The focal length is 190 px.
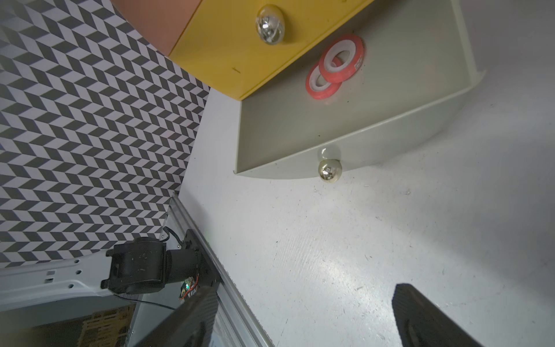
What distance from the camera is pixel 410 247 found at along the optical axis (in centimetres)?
17.7

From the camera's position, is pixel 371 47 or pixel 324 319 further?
pixel 324 319

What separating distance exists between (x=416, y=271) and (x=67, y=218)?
786mm

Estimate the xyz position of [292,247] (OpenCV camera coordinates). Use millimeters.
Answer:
(5, 85, 262)

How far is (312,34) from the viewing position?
0.486 ft

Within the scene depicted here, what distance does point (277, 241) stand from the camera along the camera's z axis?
0.922 ft

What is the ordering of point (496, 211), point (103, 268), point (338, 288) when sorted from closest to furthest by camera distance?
point (496, 211)
point (338, 288)
point (103, 268)

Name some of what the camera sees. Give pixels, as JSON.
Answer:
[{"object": "drawer", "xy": [360, 126]}]

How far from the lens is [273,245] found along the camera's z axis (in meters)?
0.286

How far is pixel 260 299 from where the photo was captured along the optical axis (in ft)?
0.931

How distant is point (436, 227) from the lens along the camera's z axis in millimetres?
167

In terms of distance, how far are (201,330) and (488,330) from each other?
19.3 cm

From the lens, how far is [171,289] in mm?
458

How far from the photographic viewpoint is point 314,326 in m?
0.224

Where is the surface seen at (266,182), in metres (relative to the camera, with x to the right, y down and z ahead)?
(-0.035, 0.003, 0.316)

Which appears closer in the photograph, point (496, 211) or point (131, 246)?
point (496, 211)

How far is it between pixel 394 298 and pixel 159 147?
687 millimetres

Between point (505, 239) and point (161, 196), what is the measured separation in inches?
30.34
